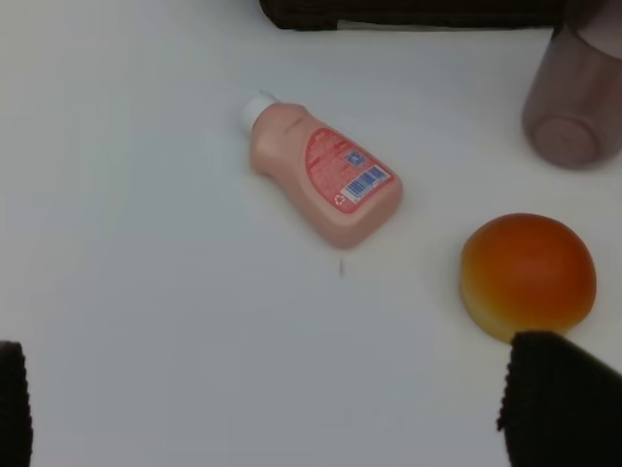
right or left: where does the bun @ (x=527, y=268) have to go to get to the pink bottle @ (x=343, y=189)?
left
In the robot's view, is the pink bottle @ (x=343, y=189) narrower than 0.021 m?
Nope.
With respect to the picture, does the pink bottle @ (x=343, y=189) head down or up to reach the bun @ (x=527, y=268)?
down
